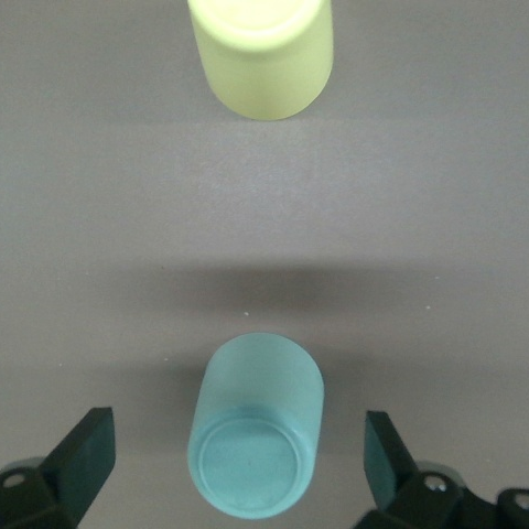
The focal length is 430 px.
the green cup located at <255, 424> camera distance ... 18.0 centimeters
gap fingertips the yellow cup located at <261, 55> ... 14.6 centimeters
up-down alignment to the green cup located at <255, 424>, tool frame ... down 0.9 centimeters
